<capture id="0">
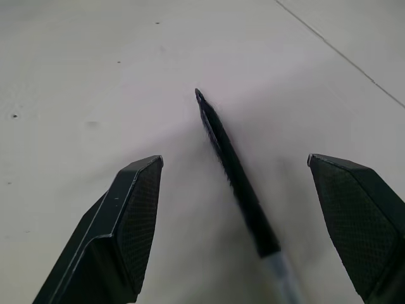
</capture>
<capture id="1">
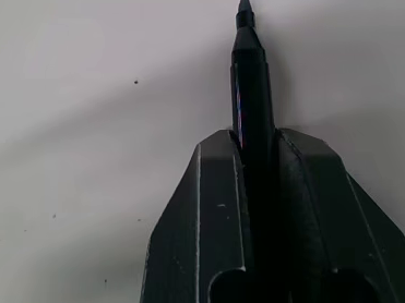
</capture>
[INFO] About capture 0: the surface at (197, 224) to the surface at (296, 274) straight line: 2.0 in
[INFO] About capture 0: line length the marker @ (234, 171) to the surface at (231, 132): 1.1 in
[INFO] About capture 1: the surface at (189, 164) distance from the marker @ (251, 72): 1.2 in
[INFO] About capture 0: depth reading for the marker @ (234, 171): 5.5 in
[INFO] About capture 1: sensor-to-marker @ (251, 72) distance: 3.8 in
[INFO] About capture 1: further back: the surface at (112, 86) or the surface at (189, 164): the surface at (112, 86)
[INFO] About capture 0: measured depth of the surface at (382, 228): 2.4 in
